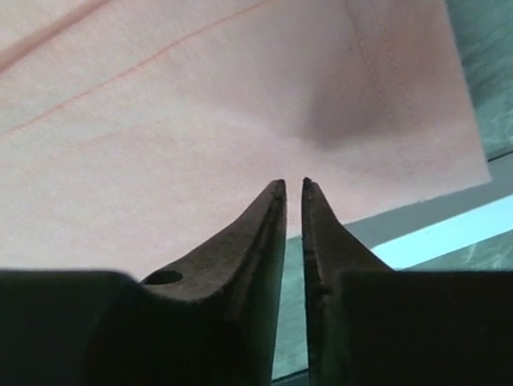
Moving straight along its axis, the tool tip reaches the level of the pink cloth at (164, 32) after 0.024 m.
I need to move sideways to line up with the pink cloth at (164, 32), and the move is 0.036 m left.
